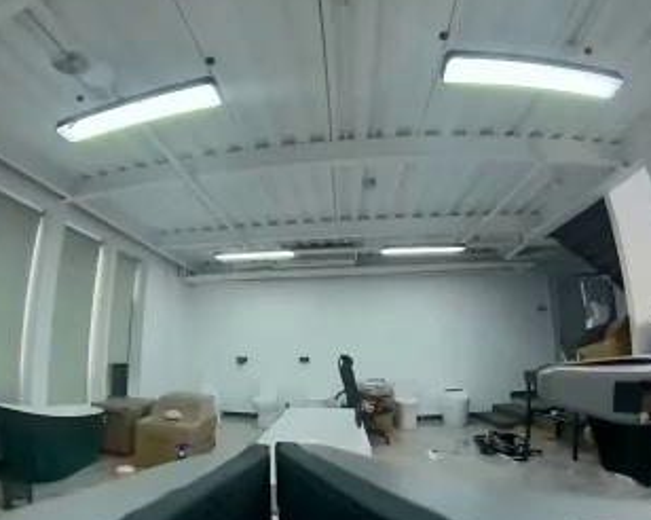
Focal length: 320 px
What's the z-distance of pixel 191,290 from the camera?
Roughly 5.051 m from the viewpoint.
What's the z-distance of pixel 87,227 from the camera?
Roughly 3.110 m from the viewpoint.
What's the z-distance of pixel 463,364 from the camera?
Roughly 4.828 m from the viewpoint.
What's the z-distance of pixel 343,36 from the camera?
Roughly 1.650 m from the viewpoint.
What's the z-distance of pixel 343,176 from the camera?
Roughly 3.189 m from the viewpoint.
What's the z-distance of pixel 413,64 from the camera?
Roughly 1.874 m from the viewpoint.
